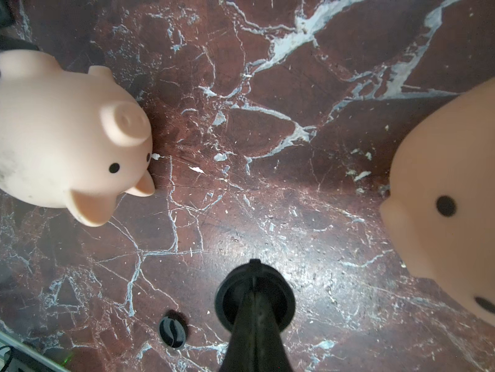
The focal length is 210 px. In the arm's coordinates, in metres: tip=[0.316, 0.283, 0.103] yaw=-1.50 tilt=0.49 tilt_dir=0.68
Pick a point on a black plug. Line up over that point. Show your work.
Black plug: at (173, 331)
Where the gripper would land: (285, 239)
Error right in the image ≈ -0.121 m
Error up in the image ≈ -0.109 m
Image right, in the arm's axes = (cos(yaw), sin(yaw)) = (cos(-1.50), sin(-1.50)) = (0.071, -0.997)
Image up, in the arm's axes = (-sin(yaw), cos(yaw)) = (0.997, 0.071)
Move = error right × image right + error up × image up = -0.121 × (0.071, -0.997) + (-0.109) × (0.997, 0.071) = (-0.117, 0.113) m
Goal = tip + move = (0.316, 0.283) + (-0.117, 0.113) = (0.199, 0.396) m
Distance to move = √((-0.117)² + 0.113²) = 0.163 m
Lined up before the move (within 0.02 m)? 0.163 ≥ 0.02, so no
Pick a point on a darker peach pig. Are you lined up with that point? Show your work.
Darker peach pig: at (476, 209)
Where the gripper would land: (285, 239)
Error right in the image ≈ 0.077 m
Error up in the image ≈ 0.045 m
Image right, in the arm's axes = (cos(yaw), sin(yaw)) = (cos(-1.50), sin(-1.50)) = (0.071, -0.997)
Image up, in the arm's axes = (-sin(yaw), cos(yaw)) = (0.997, 0.071)
Move = error right × image right + error up × image up = 0.077 × (0.071, -0.997) + 0.045 × (0.997, 0.071) = (0.050, -0.074) m
Goal = tip + move = (0.316, 0.283) + (0.050, -0.074) = (0.366, 0.209) m
Distance to move = √(0.050² + (-0.074)²) = 0.089 m
Lined up (within 0.02 m)? 0.089 ≥ 0.02, so no
